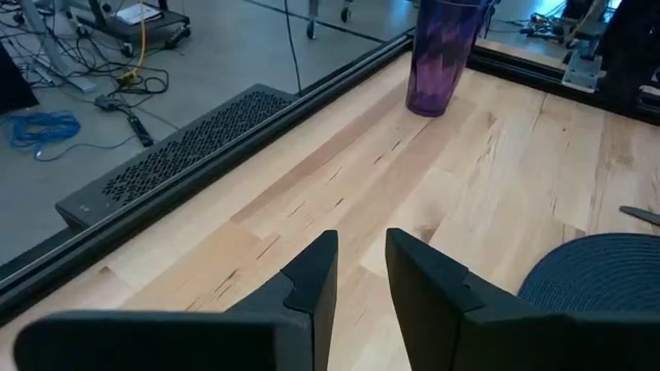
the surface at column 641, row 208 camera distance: 0.384 m
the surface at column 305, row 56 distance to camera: 2.559 m
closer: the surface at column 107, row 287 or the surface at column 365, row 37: the surface at column 107, row 287
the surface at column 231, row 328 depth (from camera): 0.034 m
